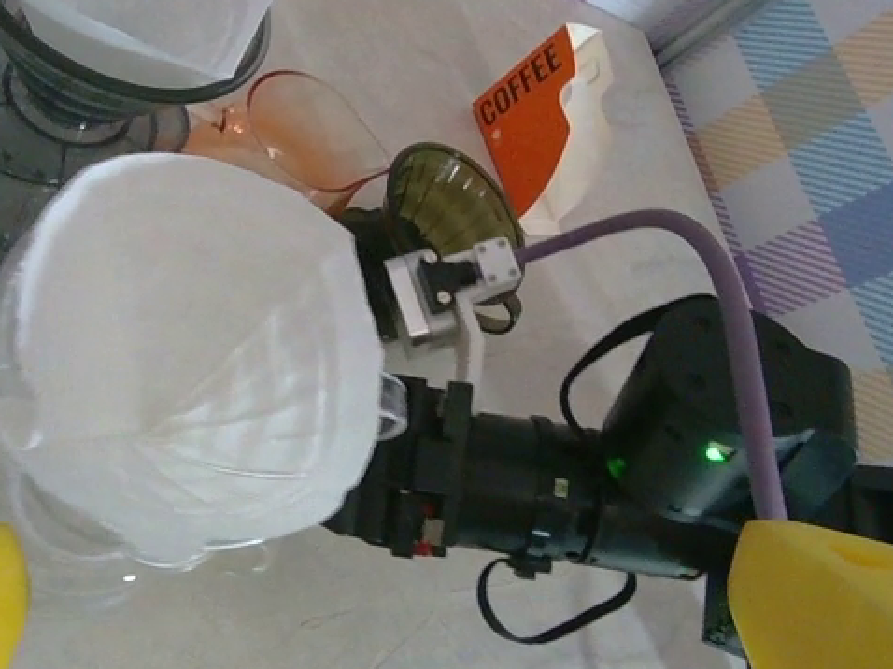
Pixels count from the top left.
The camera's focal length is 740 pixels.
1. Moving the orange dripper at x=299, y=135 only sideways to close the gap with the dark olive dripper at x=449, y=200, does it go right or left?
Right.
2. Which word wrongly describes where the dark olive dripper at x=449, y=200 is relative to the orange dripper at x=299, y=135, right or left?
Left.
